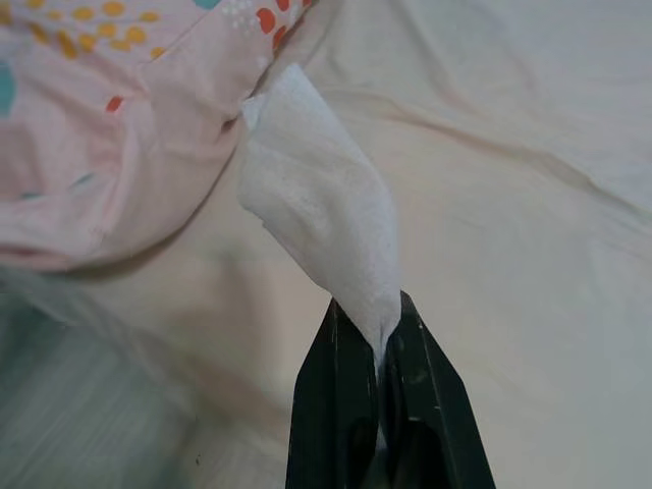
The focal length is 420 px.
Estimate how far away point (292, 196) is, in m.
0.09
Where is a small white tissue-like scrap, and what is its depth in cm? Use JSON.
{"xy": [318, 194], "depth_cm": 8.3}
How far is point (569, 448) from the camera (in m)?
0.31
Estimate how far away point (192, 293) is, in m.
0.37
